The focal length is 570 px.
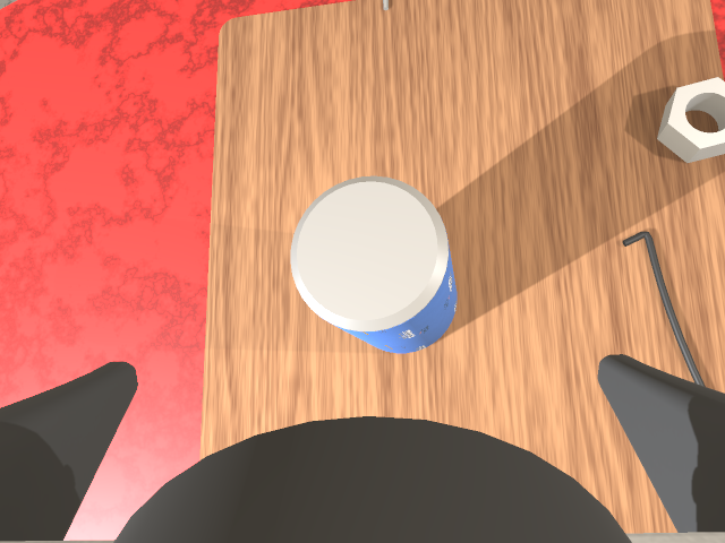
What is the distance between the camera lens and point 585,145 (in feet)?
1.141

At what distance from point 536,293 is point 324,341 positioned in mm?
129

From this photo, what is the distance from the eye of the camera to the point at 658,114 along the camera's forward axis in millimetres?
343

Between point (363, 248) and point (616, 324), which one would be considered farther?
point (616, 324)

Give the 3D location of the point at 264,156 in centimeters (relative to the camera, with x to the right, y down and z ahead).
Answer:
(-6.6, -7.8, 38.7)

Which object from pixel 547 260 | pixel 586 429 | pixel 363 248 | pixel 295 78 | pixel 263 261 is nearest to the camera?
pixel 363 248

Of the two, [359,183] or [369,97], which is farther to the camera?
[369,97]

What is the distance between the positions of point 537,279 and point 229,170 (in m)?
0.214

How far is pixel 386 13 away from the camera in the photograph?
15.49 inches

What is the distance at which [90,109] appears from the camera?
1.395 feet

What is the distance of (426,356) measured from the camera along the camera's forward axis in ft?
1.111

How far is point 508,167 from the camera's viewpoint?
13.93 inches

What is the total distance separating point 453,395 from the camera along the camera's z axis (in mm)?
331

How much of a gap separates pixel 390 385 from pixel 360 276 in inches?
5.06

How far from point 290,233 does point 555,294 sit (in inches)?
6.61

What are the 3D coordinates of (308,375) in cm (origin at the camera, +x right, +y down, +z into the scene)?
(-3.3, 6.3, 35.0)

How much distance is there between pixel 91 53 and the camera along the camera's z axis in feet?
1.430
